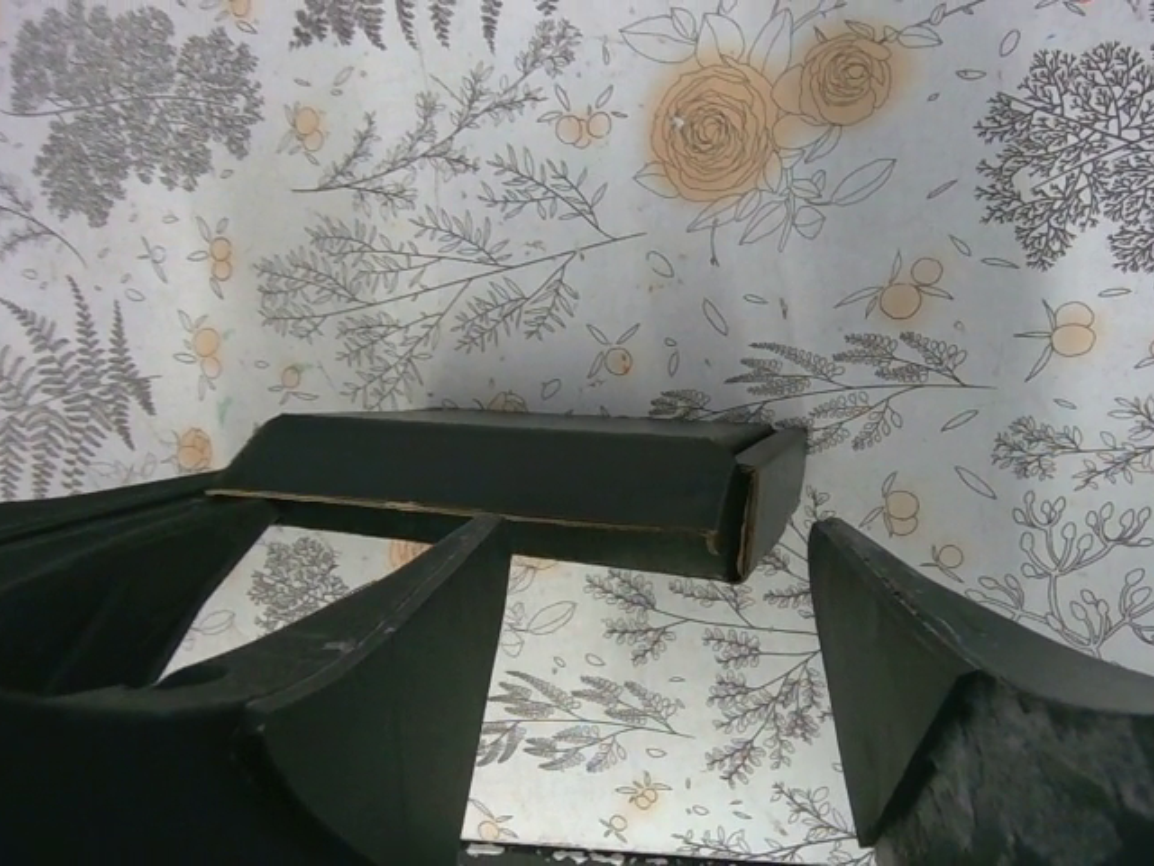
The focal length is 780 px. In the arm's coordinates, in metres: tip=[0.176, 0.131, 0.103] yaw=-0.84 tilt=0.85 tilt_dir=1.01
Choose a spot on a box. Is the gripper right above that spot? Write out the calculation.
Box: at (646, 495)
Spot straight below the gripper: (664, 534)
Error right in the image ~ -0.005 m
Error up in the image ~ 0.007 m
Image right, in the arm's axes = (cos(yaw), sin(yaw)) = (cos(-0.84), sin(-0.84)) = (0.667, -0.745)
Image up, in the arm's axes = (-sin(yaw), cos(yaw)) = (0.745, 0.667)
Move = error right * image right + error up * image up = -0.005 * (0.667, -0.745) + 0.007 * (0.745, 0.667) = (0.002, 0.008) m
Goal = tip + move = (0.176, 0.131) + (0.002, 0.008) = (0.178, 0.139) m
Distance to move = sqrt(0.002**2 + 0.008**2) = 0.008 m
Lined up (within 0.02 m)? 0.008 < 0.02, so yes
